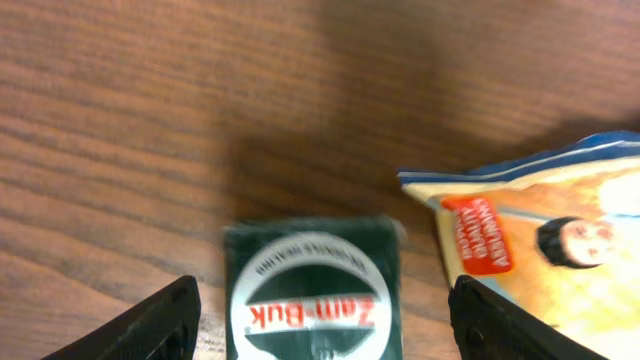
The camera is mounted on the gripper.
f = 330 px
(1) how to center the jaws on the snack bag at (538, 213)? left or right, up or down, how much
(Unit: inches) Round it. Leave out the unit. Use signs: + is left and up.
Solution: -3, 1
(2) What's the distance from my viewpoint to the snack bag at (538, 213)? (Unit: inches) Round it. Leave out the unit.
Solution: 4
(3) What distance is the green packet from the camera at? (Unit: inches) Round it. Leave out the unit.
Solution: 4
